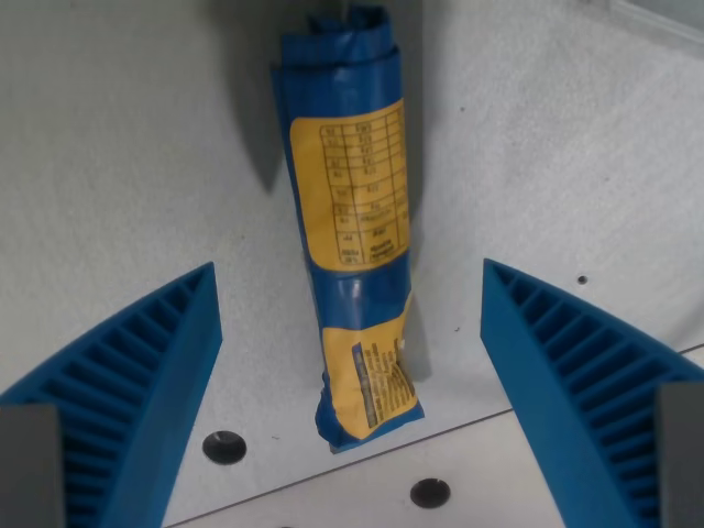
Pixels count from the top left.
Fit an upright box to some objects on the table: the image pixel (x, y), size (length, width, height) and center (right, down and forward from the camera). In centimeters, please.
1. blue yellow wrapped package: [338, 92], [14.7, 3.6, 3.3], [0.0, -0.5, 22.2] cm

